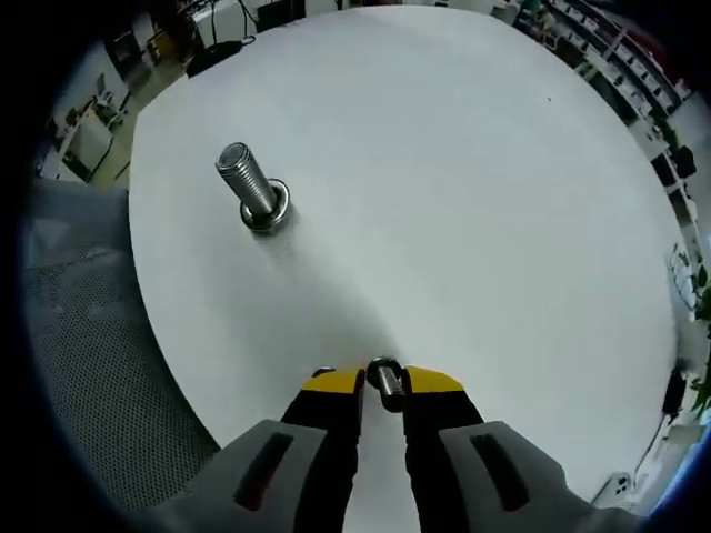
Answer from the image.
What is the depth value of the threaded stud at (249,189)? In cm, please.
11.1 centimeters

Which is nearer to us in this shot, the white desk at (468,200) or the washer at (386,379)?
the washer

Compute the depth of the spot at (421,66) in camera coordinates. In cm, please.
21.9 centimeters

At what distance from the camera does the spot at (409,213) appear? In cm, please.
16.1 centimeters

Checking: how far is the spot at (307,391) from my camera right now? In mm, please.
81 millimeters

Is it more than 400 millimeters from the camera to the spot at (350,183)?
nope

